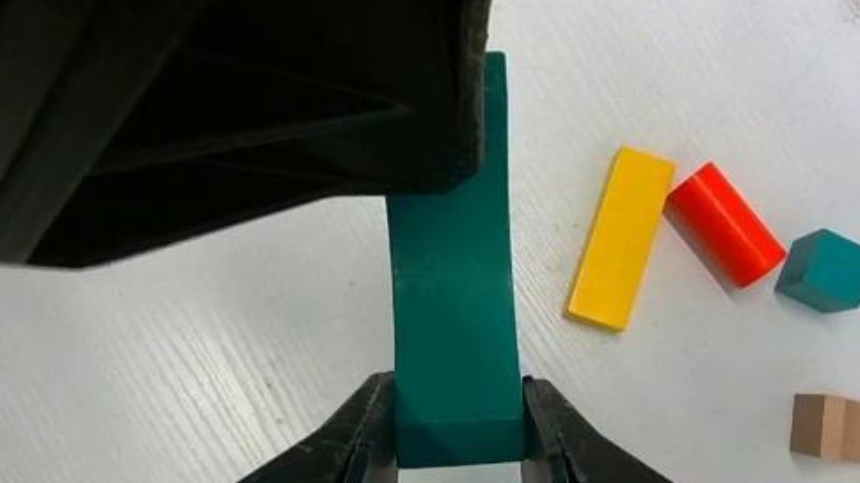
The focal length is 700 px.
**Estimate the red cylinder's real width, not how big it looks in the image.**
0.022 m.

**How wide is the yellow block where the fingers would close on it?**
0.024 m.

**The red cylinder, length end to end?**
0.048 m.

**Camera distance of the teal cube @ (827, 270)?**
0.277 m.

